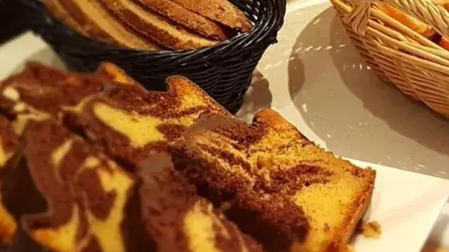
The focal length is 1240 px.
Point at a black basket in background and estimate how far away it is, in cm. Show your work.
Position in the image: (191, 64)
Endpoints: (26, 21), (280, 25)
Size in the image = √((280 − 26)² + (25 − 21)²) = 254 px
True size ≈ 20.4 cm
Distance = focal length × true size / size in the image = 1240 × 20.4 / 254 = 99.6 cm
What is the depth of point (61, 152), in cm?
88.1
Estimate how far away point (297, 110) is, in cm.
106.7
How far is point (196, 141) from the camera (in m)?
0.924
